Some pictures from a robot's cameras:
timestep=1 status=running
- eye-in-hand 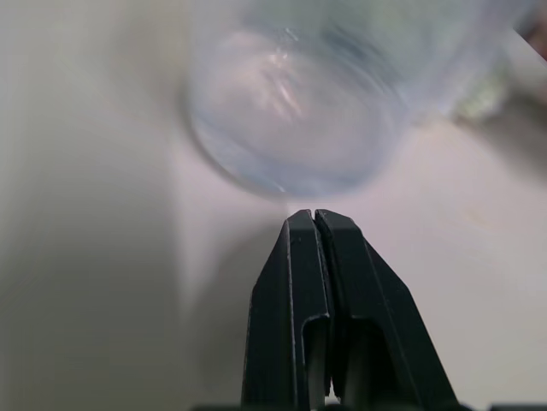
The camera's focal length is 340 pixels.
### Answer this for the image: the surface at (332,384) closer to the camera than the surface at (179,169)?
yes

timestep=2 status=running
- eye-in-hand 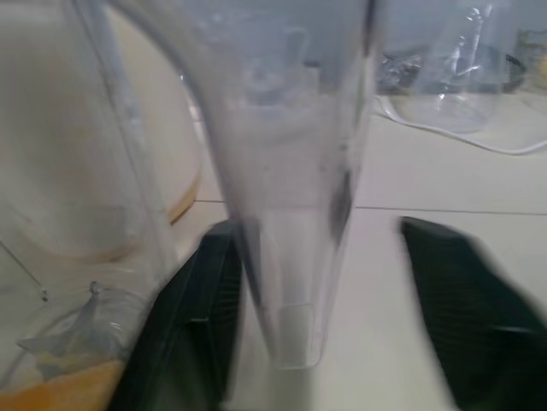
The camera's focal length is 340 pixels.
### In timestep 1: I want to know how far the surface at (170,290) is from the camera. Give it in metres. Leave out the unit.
0.095

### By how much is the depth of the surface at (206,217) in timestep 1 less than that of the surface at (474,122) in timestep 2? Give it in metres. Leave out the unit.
0.267

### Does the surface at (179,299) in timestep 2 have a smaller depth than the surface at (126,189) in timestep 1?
yes

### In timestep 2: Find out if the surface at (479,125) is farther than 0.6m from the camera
no

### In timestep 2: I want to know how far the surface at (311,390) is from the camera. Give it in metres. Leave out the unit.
0.144

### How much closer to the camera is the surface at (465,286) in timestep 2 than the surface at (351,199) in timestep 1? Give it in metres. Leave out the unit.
0.061

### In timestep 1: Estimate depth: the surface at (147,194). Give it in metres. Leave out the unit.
0.112

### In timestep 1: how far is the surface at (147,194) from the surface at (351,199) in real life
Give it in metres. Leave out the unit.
0.074

